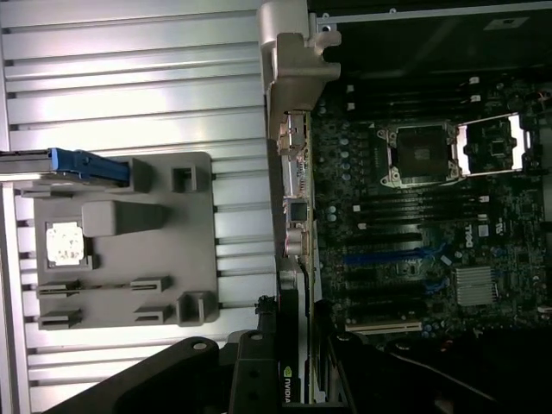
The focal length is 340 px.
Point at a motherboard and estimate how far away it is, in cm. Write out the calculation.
Location: (432, 246)
Edges: (427, 85), (437, 335)
Span in the image = √((437 − 427)² + (335 − 85)²) = 250 px
Actual span ≈ 29.6 cm
Distance = focal length × actual span ÷ span in the image = 340 × 29.6 ÷ 250 = 40.3 cm
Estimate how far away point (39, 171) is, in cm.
26.3
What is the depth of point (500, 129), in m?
0.398
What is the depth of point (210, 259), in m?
0.413
